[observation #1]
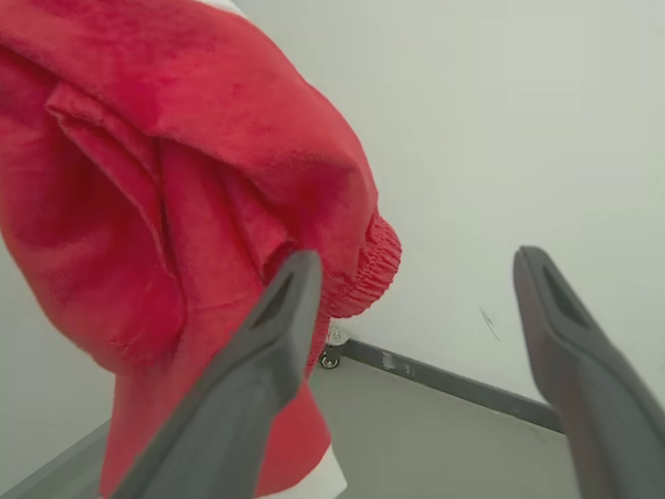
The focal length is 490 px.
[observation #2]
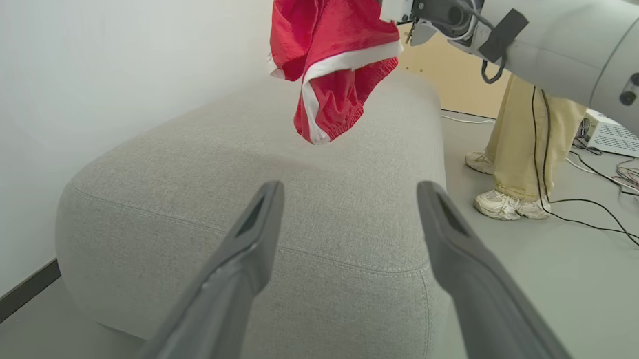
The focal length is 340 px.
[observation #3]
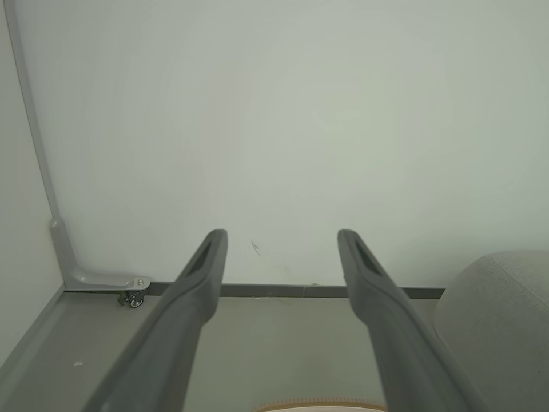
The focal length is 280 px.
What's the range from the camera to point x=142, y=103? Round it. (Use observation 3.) 24 inches.
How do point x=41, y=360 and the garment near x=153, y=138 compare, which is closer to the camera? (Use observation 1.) The garment near x=153, y=138.
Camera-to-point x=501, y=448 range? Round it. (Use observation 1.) 30 inches.
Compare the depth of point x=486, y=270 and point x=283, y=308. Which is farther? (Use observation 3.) Point x=283, y=308.
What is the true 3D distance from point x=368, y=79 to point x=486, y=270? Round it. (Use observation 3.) 19 inches.
